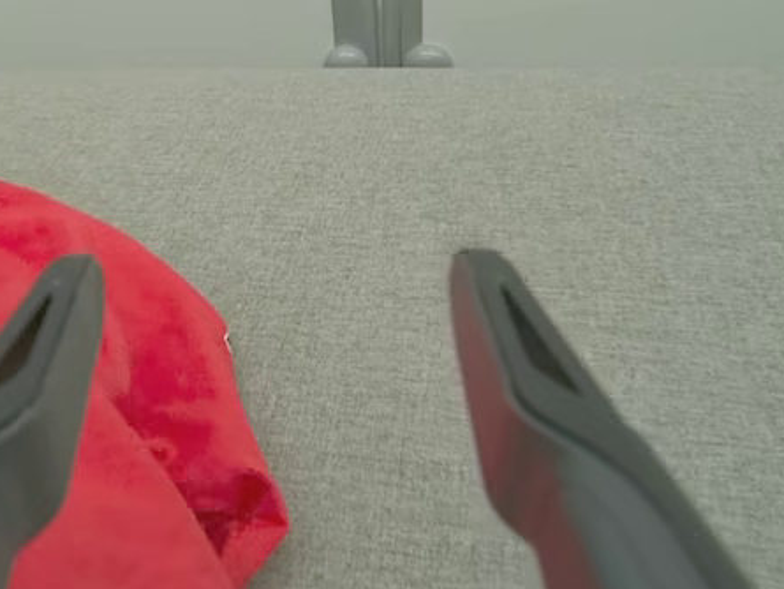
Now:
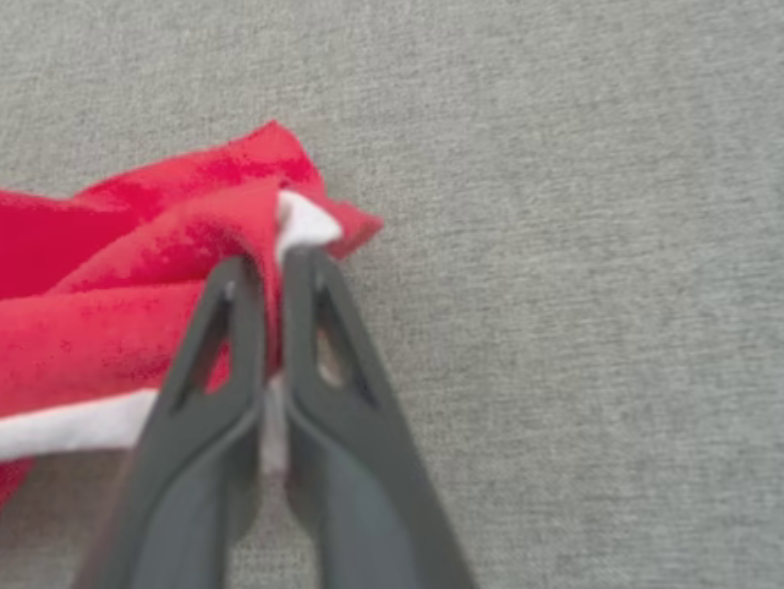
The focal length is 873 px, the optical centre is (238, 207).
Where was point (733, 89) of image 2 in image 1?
out of view
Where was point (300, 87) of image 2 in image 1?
[556, 291]
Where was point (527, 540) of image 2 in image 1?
out of view
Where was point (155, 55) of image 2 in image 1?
[415, 237]
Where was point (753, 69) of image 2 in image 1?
out of view
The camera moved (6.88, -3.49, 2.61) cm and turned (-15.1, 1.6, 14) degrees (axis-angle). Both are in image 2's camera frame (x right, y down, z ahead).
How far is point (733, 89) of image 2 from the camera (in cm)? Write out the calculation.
In image 1: out of view, so can't triangulate
Depth ≈ 20.5 cm
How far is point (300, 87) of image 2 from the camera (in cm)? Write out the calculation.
In image 1: (556, 291)
Lens distortion: small
Without the rotation = (556, 291) rotated by (15.1, -1.6, -14) degrees = (518, -16)
Disparity in x = 518 − 300 = 218 px
Pixels from centre = 518 − 238 = 280 px
Depth = (focal length × move right − pixels from centre × move ahead) ÷ disparity = (873 × 6.88 − 280 × 2.61) ÷ 218 = (6006.24 − 730.8) ÷ 218 = 5275.44 ÷ 218 = 24.2 cm
